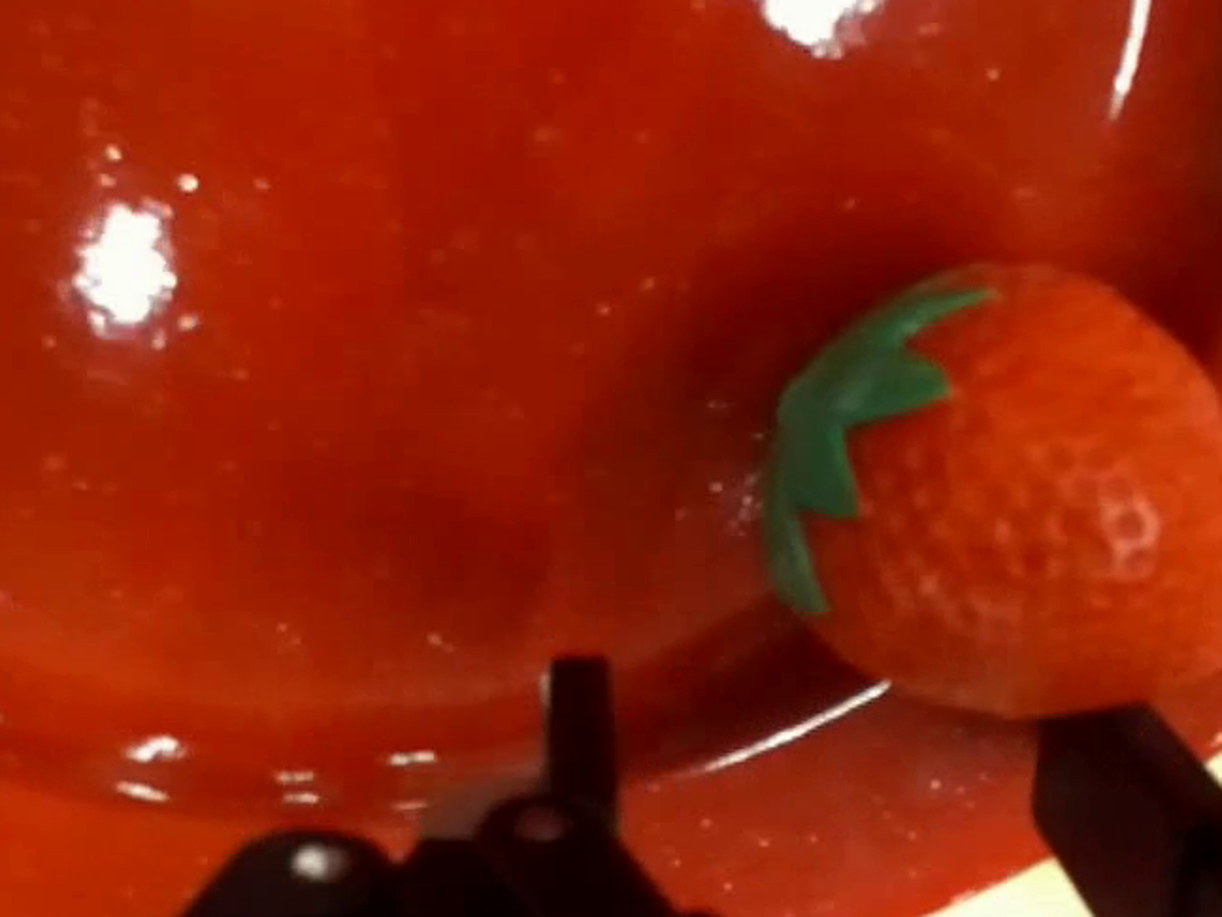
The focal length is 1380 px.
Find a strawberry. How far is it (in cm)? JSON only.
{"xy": [1019, 502], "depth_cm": 12.5}
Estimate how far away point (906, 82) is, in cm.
13.7
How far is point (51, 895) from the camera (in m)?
0.178
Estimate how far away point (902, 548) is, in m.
0.130
